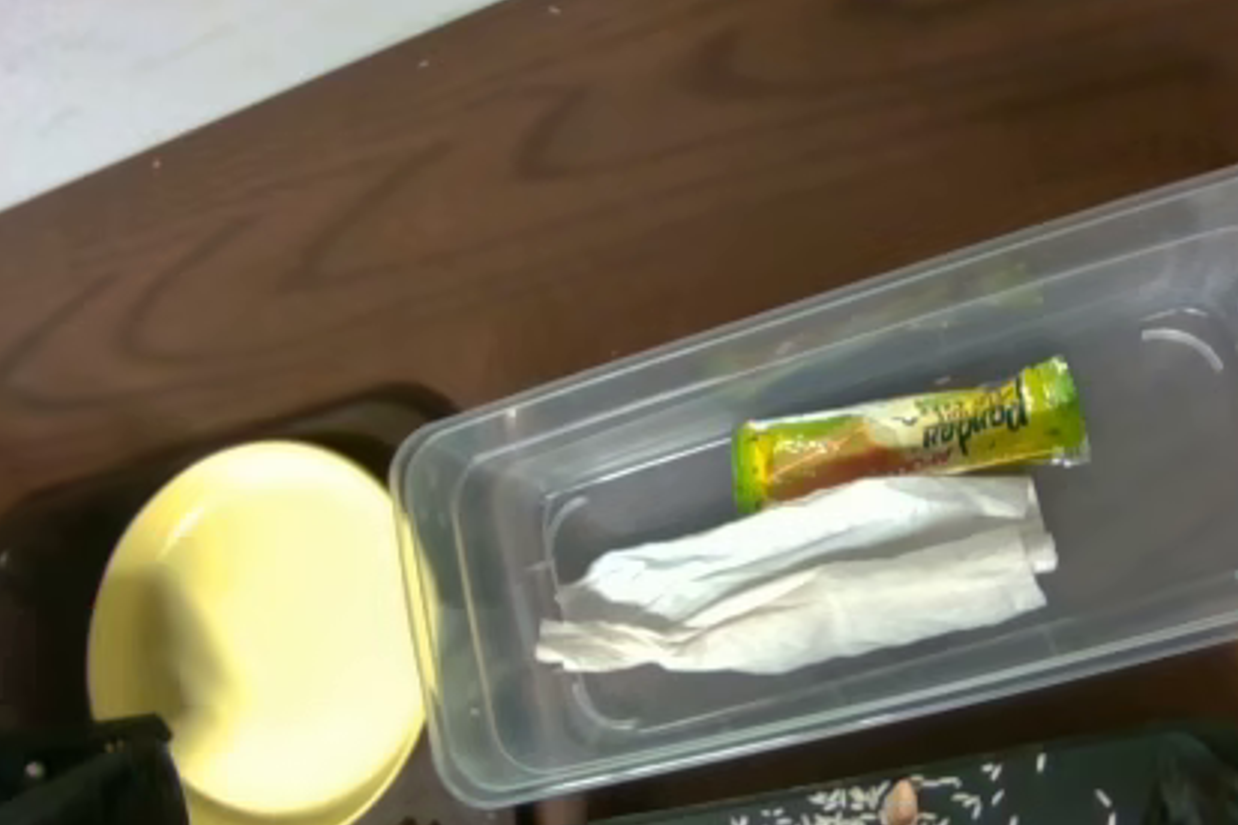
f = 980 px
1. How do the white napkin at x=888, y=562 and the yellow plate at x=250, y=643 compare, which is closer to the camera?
The white napkin.
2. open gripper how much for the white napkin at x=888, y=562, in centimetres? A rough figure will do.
6 centimetres.
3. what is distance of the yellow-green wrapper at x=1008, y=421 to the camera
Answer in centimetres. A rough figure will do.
36 centimetres.
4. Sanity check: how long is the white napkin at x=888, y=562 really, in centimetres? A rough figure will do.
19 centimetres.
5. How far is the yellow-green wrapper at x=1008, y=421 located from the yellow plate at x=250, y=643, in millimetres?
354 millimetres.
